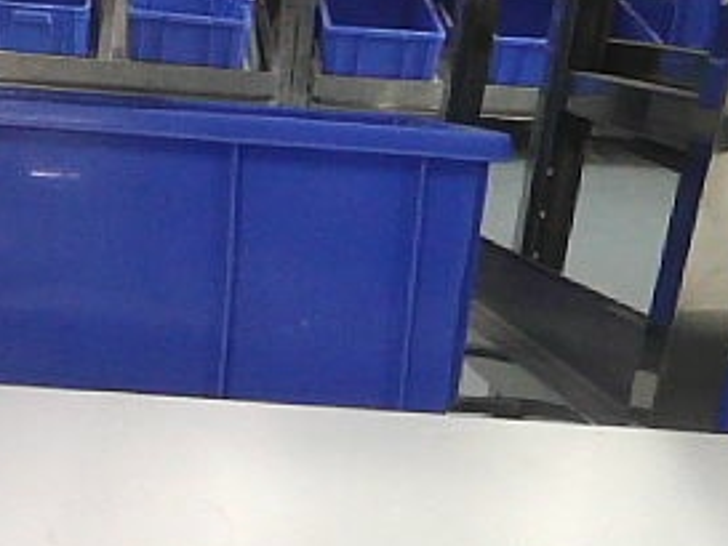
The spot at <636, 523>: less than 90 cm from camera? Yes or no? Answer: yes
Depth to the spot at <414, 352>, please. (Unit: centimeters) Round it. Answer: 72 cm
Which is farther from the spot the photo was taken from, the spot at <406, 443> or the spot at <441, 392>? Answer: the spot at <441, 392>
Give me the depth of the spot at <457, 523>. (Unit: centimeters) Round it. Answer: 55 cm
